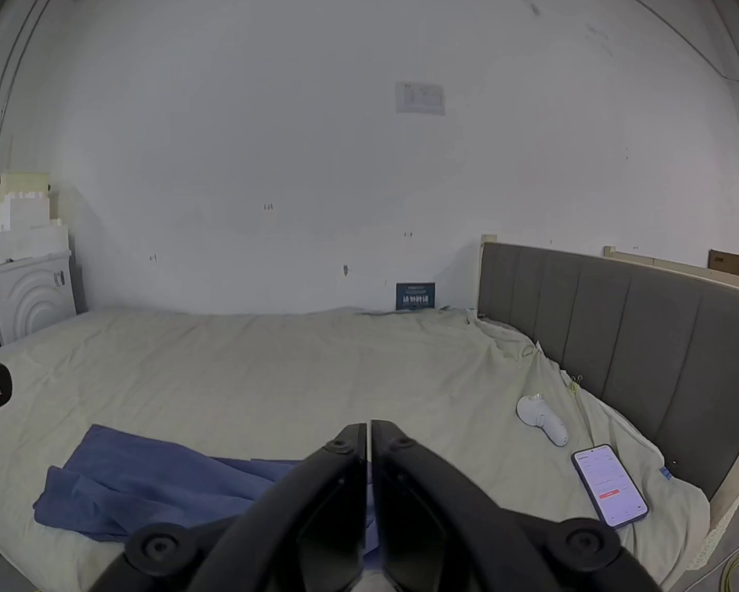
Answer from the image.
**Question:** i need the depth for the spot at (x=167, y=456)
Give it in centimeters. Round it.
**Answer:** It's roughly 37 centimeters from the lens.

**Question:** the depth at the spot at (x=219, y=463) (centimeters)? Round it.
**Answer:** Somewhere near 38 centimeters.

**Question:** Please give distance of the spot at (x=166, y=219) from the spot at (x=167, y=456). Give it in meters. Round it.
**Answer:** About 1.22 meters.

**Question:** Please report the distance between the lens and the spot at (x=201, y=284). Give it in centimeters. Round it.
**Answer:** I'd say 126 centimeters.

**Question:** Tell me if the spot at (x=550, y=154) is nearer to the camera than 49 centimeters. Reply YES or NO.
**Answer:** NO

